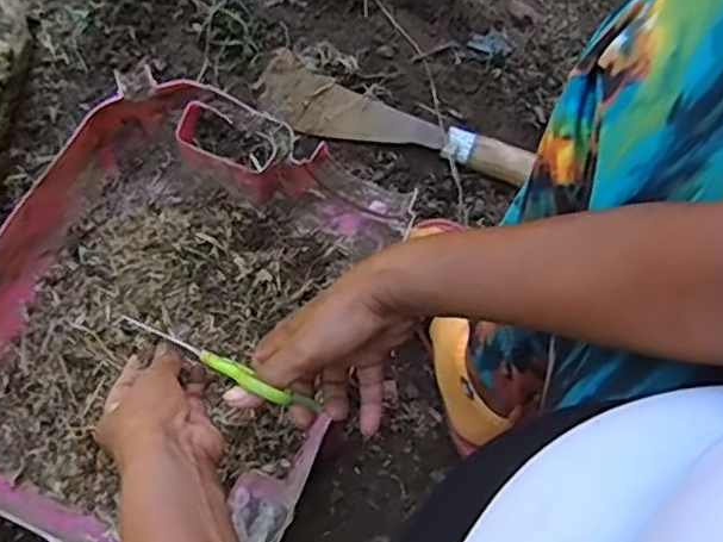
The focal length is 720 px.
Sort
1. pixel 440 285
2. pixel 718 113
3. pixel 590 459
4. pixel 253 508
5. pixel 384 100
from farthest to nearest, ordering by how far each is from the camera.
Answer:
1. pixel 384 100
2. pixel 253 508
3. pixel 440 285
4. pixel 718 113
5. pixel 590 459

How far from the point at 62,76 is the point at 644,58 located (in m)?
0.648

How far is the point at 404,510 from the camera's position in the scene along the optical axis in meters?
0.708

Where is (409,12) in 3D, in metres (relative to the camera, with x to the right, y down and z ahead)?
(0.056, -0.300, 0.837)

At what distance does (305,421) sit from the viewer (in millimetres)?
515

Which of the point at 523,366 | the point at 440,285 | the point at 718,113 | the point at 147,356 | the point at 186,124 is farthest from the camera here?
the point at 186,124

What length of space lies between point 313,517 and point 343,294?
1.157 feet

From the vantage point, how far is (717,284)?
32.3 centimetres

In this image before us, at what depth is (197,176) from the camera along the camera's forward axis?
2.478ft

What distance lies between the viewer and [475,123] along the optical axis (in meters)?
0.795

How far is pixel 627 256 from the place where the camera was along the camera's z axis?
0.349 meters

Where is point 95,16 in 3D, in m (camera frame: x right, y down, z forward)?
(-0.295, -0.283, 0.805)

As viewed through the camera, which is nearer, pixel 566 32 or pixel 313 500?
pixel 313 500

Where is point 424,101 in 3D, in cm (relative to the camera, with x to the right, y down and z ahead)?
(7.1, -18.9, 80.6)

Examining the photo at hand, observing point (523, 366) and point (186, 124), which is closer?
point (523, 366)

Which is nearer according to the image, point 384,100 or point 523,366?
point 523,366

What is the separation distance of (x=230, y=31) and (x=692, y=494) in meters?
0.700

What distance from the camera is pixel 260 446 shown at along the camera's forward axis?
70.0 centimetres

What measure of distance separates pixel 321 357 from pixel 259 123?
33.7 cm

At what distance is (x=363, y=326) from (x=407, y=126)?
38.1 centimetres

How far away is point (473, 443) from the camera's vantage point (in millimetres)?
680

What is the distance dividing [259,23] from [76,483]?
1.699ft

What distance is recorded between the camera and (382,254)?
1.464 feet
